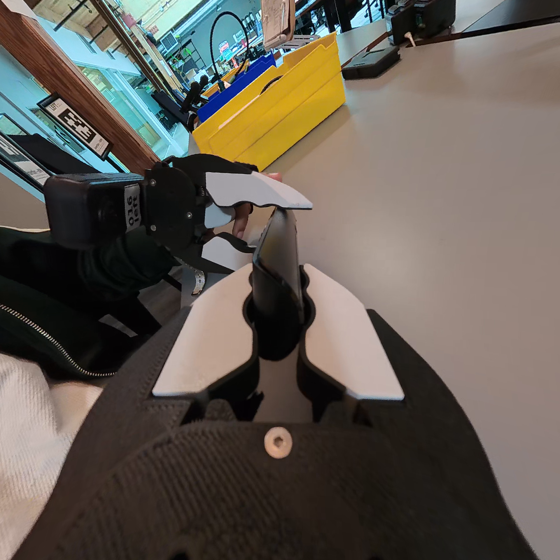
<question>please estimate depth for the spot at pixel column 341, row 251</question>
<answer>9.3 in.</answer>
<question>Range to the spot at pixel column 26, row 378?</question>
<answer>8.6 in.</answer>
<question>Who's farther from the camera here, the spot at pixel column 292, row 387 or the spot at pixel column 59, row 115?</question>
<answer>The spot at pixel column 59, row 115.</answer>
